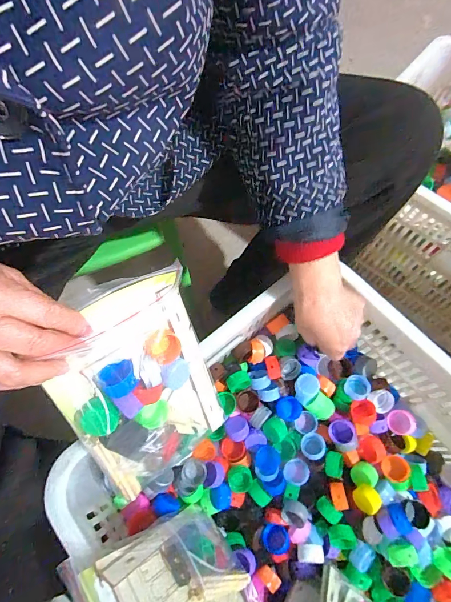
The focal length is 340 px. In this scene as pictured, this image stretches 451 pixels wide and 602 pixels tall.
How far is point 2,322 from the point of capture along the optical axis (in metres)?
0.22

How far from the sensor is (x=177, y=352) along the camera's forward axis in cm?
33.9

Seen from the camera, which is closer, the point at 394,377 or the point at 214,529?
the point at 214,529

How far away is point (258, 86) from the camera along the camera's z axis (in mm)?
287

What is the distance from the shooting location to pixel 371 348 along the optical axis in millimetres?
481

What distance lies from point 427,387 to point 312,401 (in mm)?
146

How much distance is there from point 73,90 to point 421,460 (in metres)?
0.57

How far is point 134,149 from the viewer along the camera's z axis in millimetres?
204

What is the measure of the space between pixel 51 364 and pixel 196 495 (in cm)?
30.8

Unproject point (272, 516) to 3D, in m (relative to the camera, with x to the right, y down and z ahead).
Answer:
(0.062, 0.286, 0.455)

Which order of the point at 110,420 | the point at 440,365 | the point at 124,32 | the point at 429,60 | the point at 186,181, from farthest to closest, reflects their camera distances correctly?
the point at 429,60 > the point at 440,365 > the point at 186,181 > the point at 110,420 > the point at 124,32

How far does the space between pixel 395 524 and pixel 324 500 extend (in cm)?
8.4

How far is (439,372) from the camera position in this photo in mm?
406

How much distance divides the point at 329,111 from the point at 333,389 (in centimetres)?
34.8

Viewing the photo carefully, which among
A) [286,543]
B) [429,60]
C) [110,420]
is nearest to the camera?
[110,420]

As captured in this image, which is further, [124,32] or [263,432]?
[263,432]

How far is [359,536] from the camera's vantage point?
423mm

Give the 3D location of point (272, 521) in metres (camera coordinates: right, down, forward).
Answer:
(0.062, 0.292, 0.454)

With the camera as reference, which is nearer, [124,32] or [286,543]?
[124,32]

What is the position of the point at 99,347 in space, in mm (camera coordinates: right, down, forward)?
(-113, 42, 306)

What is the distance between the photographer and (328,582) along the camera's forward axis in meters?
0.41

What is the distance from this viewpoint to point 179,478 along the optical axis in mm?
449

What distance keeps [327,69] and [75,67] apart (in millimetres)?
225
